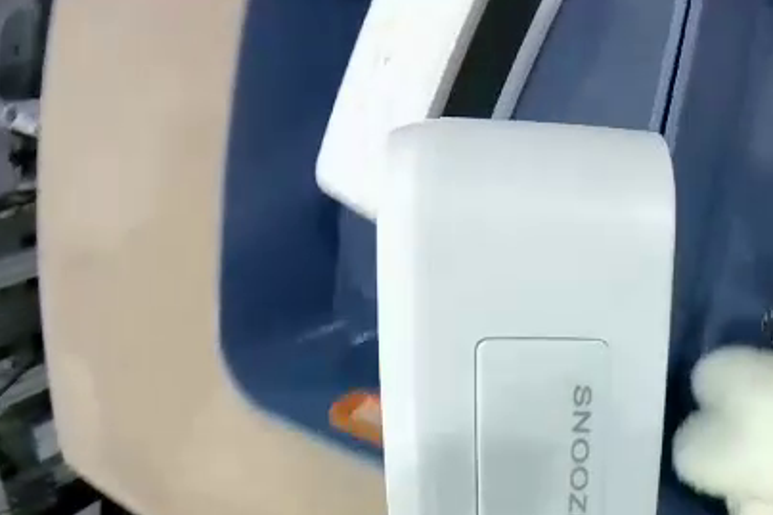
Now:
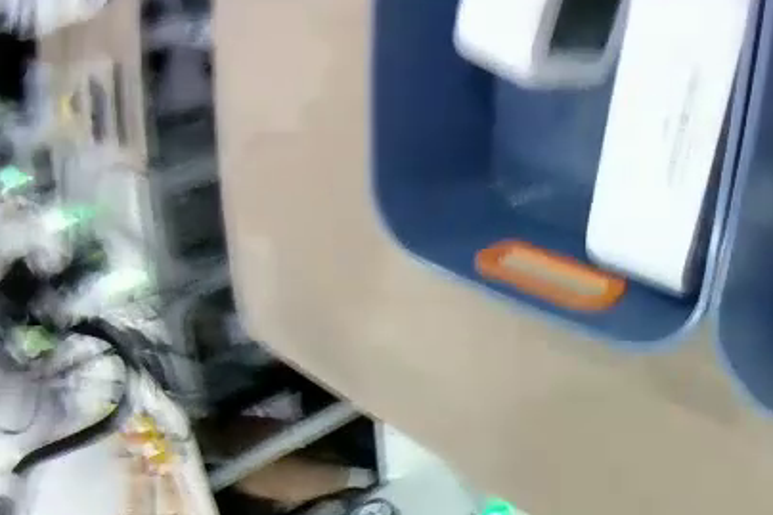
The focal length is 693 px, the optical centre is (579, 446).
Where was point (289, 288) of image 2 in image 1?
[109, 418]
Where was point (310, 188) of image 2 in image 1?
[132, 314]
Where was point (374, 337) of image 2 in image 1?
[202, 473]
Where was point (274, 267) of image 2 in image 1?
[92, 395]
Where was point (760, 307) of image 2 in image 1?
hidden
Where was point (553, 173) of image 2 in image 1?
hidden
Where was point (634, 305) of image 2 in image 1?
hidden
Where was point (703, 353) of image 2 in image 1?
hidden
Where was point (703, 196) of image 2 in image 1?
hidden
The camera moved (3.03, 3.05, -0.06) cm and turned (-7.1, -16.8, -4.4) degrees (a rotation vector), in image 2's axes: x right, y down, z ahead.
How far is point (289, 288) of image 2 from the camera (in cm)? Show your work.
Match in image 1: (109, 418)
Lens distortion: too large to triangulate
Depth ≈ 63.2 cm
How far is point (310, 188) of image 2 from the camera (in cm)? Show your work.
Match in image 1: (132, 314)
Lens distortion: too large to triangulate
Depth ≈ 53.8 cm
